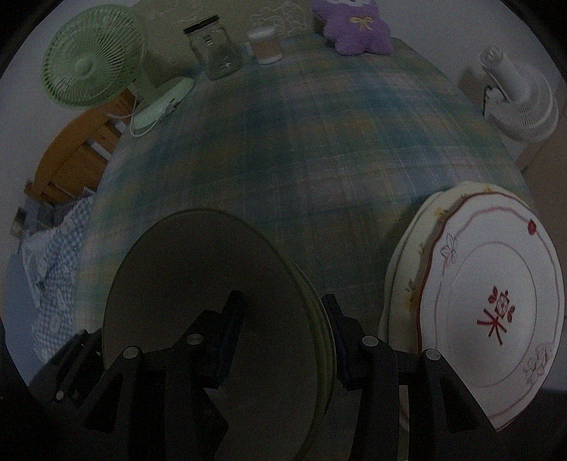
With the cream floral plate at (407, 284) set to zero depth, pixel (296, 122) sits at 12.1 centimeters.
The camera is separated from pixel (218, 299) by 12.2 centimeters.
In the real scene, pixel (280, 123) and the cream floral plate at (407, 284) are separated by 22.6 centimeters, point to point.
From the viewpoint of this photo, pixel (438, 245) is 10.5 centimeters away.
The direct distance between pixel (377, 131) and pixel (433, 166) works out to 7.3 centimeters.
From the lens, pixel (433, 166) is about 17.5 centimeters away.
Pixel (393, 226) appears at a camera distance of 16.7 centimeters.
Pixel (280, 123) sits 23.9 centimeters from the camera.
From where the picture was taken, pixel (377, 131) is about 20.4 centimeters away.
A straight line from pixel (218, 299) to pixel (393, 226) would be 14.7 centimeters long.
